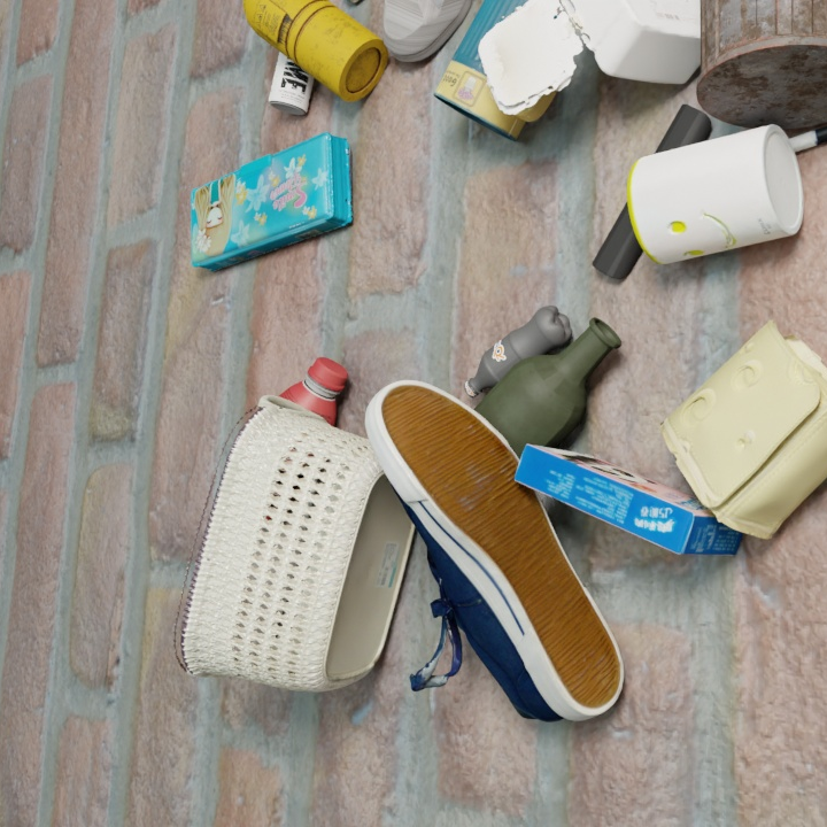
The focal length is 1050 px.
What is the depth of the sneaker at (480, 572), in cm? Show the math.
Edge pixels: (398, 380), (579, 720)
Physical span across the view ~ 29.9 cm
Span in pixels = sqrt((579 - 398)**2 + (720 - 380)**2) = 385 px
Distance from the camera = focal length * physical span / span in pixels = 1050 * 29.9 / 385 = 81.5 cm
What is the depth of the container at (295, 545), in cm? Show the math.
Edge pixels: (320, 415), (252, 681)
Physical span across the view ~ 23.8 cm
Span in pixels = sqrt((320 - 252)**2 + (681 - 415)**2) = 275 px
Distance from the camera = focal length * physical span / span in pixels = 1050 * 23.8 / 275 = 90.9 cm
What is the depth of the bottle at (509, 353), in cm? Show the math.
Edge pixels: (464, 383), (569, 322)
Physical span across the view ~ 10.3 cm
Span in pixels = sqrt((569 - 464)**2 + (383 - 322)**2) = 121 px
Distance from the camera = focal length * physical span / span in pixels = 1050 * 10.3 / 121 = 89.4 cm
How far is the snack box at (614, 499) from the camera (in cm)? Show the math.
Edge pixels: (521, 453), (738, 550)
Physical span across the view ~ 17.6 cm
Span in pixels = sqrt((738 - 521)**2 + (550 - 453)**2) = 238 px
Distance from the camera = focal length * physical span / span in pixels = 1050 * 17.6 / 238 = 77.6 cm
